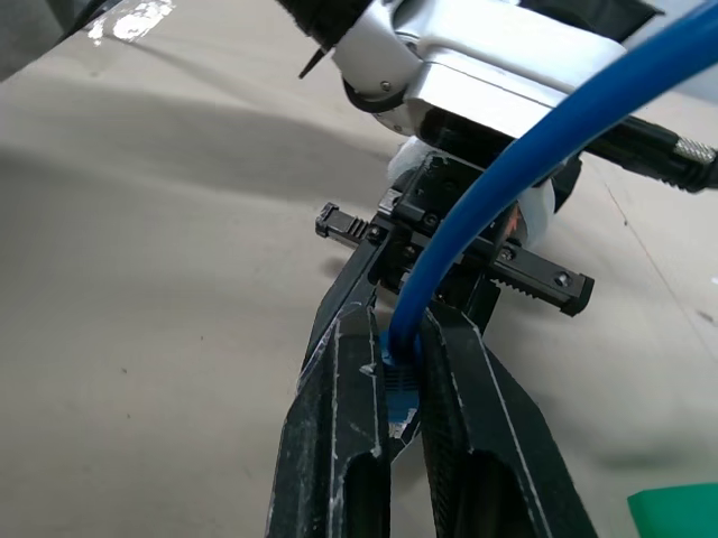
Prompt: I want the depth gap: how far behind pixel [304, 388] is pixel [181, 172]? Tell me briefly.
Response: The range offset of pixel [181, 172] beyond pixel [304, 388] is 140 millimetres.

Prompt: At what distance from the camera does pixel [204, 326] appear? Answer in a sentence.
Response: The distance between the camera and pixel [204, 326] comes out to 157 millimetres.

Prompt: Out of pixel [83, 45] and pixel [336, 396], which one is the farther away? Answer in a sentence.
Response: When pixel [83, 45] and pixel [336, 396] are compared by camera distance, the farther is pixel [83, 45].

Prompt: I need to know: is pixel [196, 483] nearer the camera than pixel [274, 279] is?
Response: yes

Prompt: If you stretched a string from pixel [196, 483] straight to pixel [304, 388], how long would it be? Answer in a sentence.
Response: The direct distance between pixel [196, 483] and pixel [304, 388] works out to 77 millimetres.

